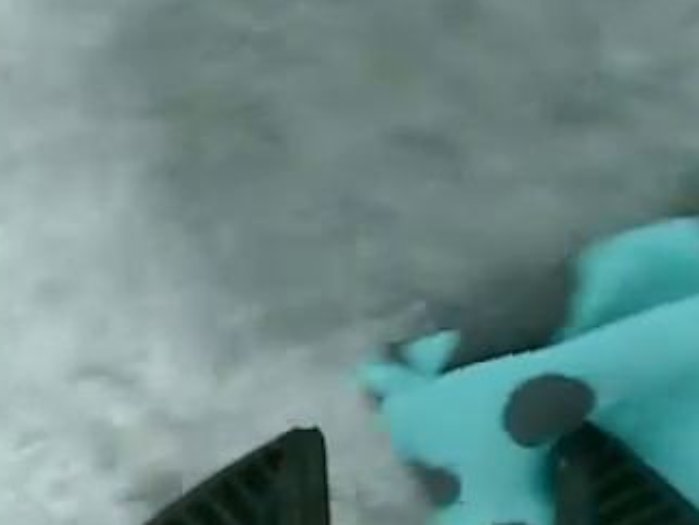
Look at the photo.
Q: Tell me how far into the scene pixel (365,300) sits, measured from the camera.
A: 5.5 in.
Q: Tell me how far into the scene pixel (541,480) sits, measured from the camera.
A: 4.6 in.
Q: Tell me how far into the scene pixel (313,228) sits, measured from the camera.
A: 5.4 in.
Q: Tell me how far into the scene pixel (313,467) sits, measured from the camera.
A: 4.8 in.
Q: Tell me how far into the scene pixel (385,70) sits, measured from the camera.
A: 5.1 in.
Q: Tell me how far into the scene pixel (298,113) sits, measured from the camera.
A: 5.2 in.
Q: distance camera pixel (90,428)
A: 5.8 in.
